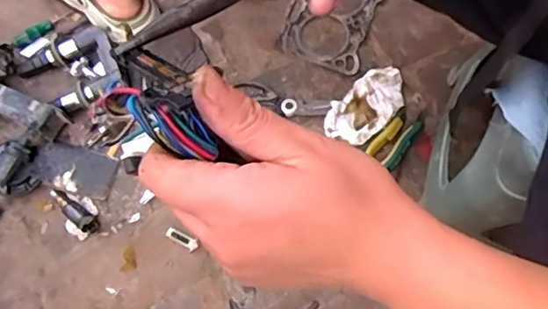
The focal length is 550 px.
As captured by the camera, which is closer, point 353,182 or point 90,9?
point 353,182

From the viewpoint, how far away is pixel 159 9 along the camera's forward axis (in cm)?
86.5

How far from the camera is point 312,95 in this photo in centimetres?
84.1

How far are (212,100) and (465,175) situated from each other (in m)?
0.472

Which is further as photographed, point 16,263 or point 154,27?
point 16,263

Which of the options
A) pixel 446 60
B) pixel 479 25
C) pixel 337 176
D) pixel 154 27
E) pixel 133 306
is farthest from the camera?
pixel 446 60

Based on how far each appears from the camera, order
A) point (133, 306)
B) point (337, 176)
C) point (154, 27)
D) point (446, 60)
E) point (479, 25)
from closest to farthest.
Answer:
point (337, 176) < point (154, 27) < point (479, 25) < point (133, 306) < point (446, 60)

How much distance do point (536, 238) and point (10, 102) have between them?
700 mm

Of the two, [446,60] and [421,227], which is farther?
[446,60]

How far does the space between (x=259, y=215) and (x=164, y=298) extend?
58.4 cm

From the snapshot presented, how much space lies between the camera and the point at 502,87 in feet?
1.789

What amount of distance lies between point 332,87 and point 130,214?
1.168ft

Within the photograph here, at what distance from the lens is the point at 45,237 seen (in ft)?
2.562

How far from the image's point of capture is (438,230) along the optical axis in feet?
0.795

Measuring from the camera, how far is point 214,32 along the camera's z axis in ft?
2.870

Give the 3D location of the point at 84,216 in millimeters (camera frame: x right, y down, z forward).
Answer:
(-262, 86, 759)

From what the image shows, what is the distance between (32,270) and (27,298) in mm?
37

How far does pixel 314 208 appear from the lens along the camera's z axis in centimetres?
22.3

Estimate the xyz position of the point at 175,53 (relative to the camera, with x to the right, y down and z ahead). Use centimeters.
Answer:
(-15.3, -15.7, 84.8)

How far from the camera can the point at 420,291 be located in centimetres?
23.9

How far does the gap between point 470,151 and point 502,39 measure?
1.215ft

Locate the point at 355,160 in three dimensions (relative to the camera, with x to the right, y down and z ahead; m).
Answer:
(0.035, 0.002, 0.239)

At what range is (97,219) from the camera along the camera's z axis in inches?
30.61
